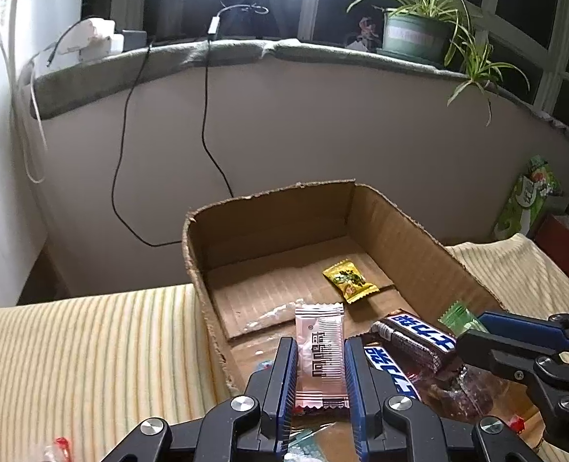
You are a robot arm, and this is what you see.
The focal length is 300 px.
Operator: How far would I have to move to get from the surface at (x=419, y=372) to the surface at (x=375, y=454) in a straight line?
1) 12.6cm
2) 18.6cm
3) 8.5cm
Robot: 1
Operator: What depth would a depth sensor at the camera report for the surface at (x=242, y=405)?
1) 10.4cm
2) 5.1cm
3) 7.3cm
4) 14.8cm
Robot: 3
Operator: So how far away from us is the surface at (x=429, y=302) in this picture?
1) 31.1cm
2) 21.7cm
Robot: 2
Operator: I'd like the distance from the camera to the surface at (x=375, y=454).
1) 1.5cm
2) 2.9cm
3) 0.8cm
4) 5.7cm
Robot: 4
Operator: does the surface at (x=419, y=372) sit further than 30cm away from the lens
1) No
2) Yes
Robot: 1
